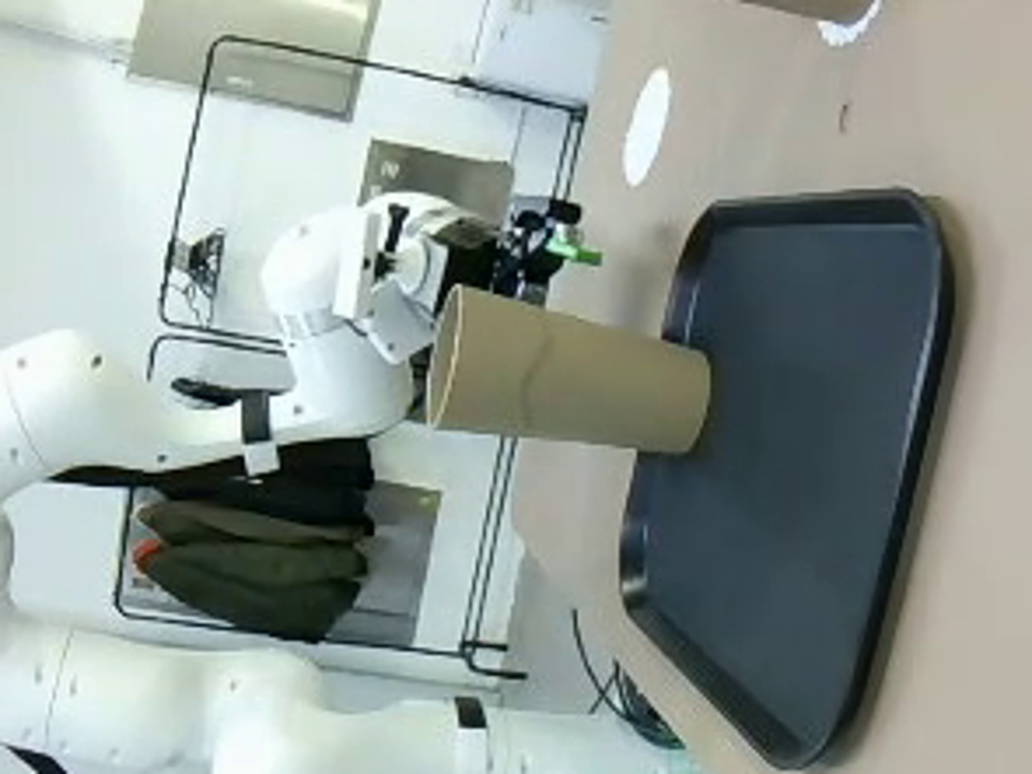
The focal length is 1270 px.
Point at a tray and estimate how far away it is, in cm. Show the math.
Pixel: (764, 537)
Edge pixels: (725, 714), (835, 193)
Apparent size = sqrt((835 - 725)^2 + (714 - 193)^2) = 532 px
Real size ≈ 26.6 cm
Distance = focal length * real size / apparent size = 1270 * 26.6 / 532 = 63.5 cm
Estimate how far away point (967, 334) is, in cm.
48.9
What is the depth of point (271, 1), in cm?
404.2
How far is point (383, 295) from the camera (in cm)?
88.4
